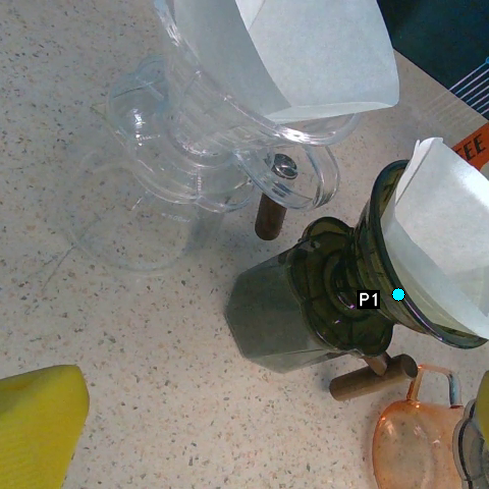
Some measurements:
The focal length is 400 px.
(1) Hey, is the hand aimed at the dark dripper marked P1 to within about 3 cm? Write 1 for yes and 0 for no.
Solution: 0
